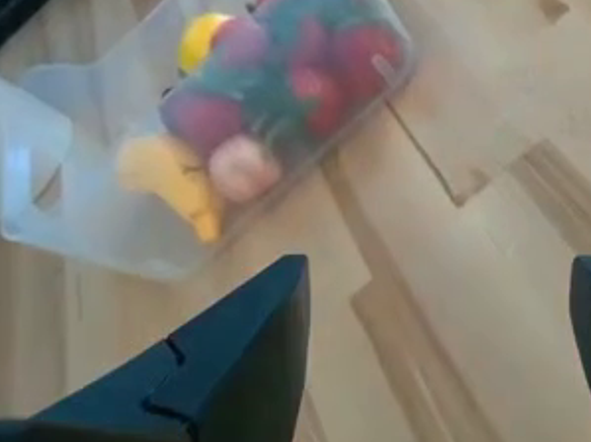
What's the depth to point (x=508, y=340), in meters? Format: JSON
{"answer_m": 0.207}
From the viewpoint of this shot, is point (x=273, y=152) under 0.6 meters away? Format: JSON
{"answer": true}
